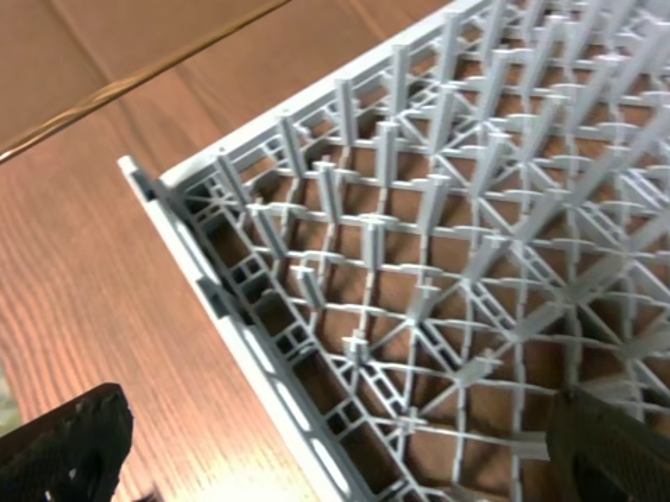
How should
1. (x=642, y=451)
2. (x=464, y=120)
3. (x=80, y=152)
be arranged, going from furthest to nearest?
1. (x=80, y=152)
2. (x=464, y=120)
3. (x=642, y=451)

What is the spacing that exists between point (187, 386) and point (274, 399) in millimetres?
136

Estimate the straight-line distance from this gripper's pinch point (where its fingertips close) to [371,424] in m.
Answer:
0.229

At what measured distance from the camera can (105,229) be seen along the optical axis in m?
0.399

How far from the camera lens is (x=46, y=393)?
1.141ft

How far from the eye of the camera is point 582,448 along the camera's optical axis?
3.27 inches

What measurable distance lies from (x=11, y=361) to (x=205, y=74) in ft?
1.028

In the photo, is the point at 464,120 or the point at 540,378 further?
the point at 464,120

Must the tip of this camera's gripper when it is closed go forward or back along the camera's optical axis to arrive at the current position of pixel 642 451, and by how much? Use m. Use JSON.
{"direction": "back", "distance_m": 0.027}

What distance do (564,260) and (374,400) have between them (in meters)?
0.179

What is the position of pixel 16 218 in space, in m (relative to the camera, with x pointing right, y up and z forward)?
(-0.293, 0.030, 0.412)

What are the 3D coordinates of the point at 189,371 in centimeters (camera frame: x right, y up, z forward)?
(-11.2, -9.3, 34.6)

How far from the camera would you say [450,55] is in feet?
1.267

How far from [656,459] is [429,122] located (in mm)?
366

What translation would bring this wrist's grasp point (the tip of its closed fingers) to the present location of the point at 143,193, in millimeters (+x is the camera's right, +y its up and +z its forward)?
(-122, 71, 196)

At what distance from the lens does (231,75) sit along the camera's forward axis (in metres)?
0.454

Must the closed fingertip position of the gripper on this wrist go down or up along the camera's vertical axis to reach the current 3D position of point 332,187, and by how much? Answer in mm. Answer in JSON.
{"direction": "up", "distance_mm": 83}

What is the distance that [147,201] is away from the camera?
29.1 cm

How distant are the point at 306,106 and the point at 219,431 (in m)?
0.272

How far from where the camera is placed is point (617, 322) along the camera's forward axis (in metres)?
0.324

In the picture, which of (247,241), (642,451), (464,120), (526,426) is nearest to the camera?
(642,451)

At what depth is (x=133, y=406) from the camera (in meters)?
0.339

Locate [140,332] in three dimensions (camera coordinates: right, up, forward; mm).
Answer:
(-156, -65, 361)

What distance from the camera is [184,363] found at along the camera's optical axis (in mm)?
349

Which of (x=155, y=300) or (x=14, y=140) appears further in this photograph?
(x=14, y=140)

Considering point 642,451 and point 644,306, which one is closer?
point 642,451

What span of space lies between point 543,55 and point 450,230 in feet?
0.579
